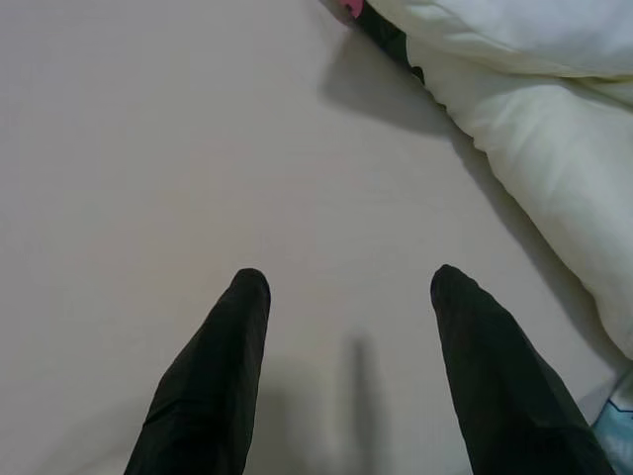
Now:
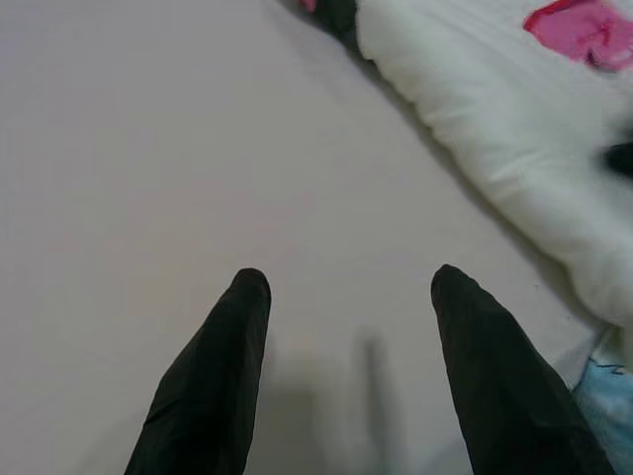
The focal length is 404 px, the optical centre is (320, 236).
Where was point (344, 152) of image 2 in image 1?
[375, 159]
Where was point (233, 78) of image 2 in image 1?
[270, 71]
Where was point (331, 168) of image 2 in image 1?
[361, 173]
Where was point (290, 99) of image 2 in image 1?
[325, 99]
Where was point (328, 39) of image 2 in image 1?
[369, 45]
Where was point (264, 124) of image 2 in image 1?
[297, 120]
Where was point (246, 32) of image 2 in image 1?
[288, 28]
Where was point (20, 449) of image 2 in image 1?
out of view
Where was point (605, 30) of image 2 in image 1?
out of view
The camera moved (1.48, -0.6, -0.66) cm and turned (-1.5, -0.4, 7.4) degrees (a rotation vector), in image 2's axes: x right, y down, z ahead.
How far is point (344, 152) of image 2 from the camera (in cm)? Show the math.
In image 1: (375, 159)
Lens distortion: small
With the camera's turn undone = (375, 159) rotated by (1.5, 0.4, -7.4) degrees = (367, 141)
Shift in x = 367 - 344 = 23 px
Pixels from centre = 367 - 320 = 47 px
Depth = (focal length × move right - pixels from centre × move ahead) / shift = (404 × 1.48 - 47 × (-0.66)) / 23 = (597.92 - (-31.02)) / 23 = 628.94 / 23 = 27.3 cm
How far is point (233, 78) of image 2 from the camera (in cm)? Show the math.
In image 1: (270, 71)
Lens distortion: small
With the camera's turn undone = (270, 71) rotated by (1.5, 0.4, -7.4) degrees = (251, 66)
Shift in x = 251 - 233 = 18 px
Pixels from centre = 251 - 320 = -69 px
Depth = (focal length × move right - pixels from centre × move ahead) / shift = (404 × 1.48 - (-69) × (-0.66)) / 18 = (597.92 - 45.54) / 18 = 552.38 / 18 = 30.7 cm
